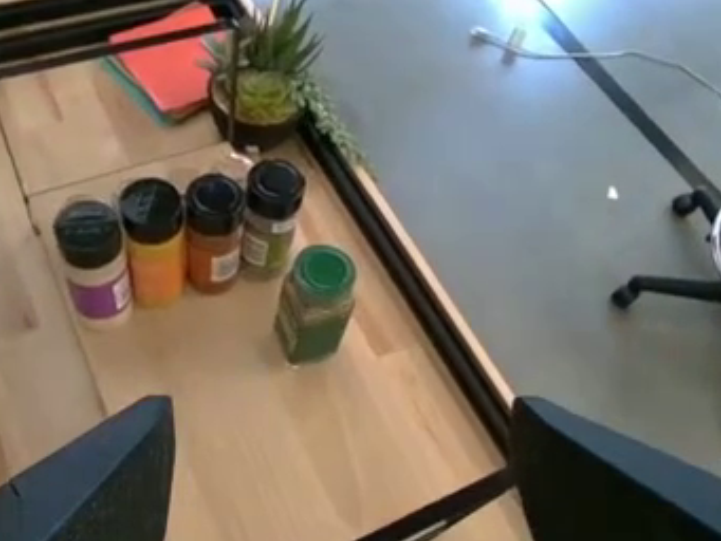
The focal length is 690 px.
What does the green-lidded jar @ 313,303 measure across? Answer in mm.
52 millimeters
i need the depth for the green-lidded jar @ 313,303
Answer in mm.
474 millimeters
